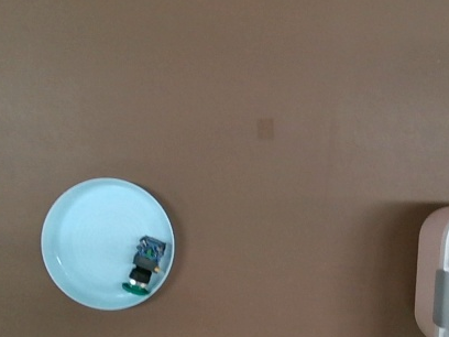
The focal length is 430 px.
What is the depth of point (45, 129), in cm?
59.6
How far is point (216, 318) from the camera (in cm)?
62.3
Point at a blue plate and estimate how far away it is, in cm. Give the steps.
Location: (79, 264)
Endpoints: (41, 244), (175, 244)
Span in pixels = 175 − 41 = 134 px
True span ≈ 18.8 cm
Depth = focal length × true span ÷ span in pixels = 430 × 18.8 ÷ 134 = 60.3 cm
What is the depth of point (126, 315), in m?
0.621
